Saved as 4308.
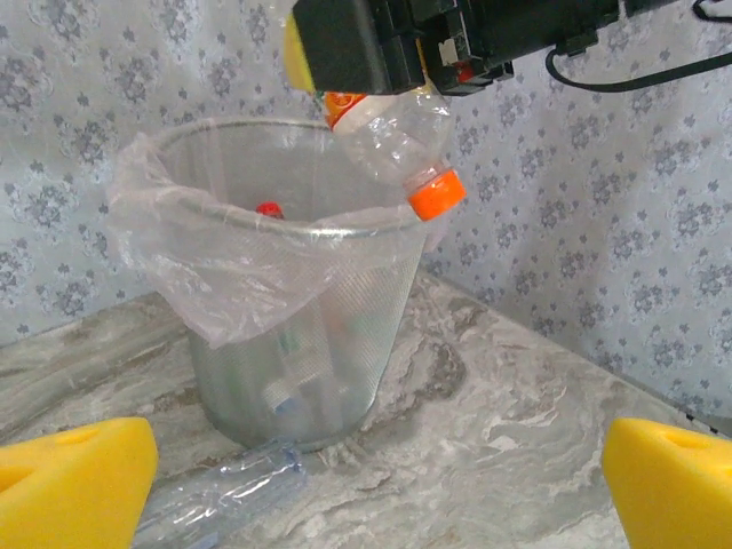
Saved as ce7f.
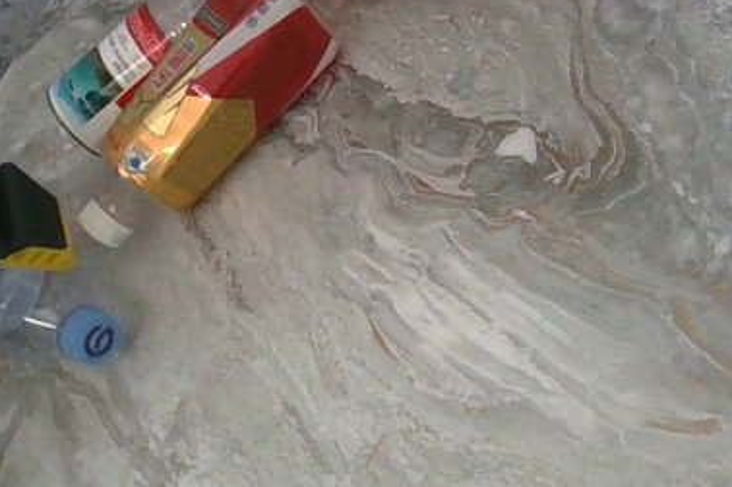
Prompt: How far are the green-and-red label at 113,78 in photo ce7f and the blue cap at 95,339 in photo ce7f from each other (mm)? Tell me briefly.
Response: About 158 mm apart.

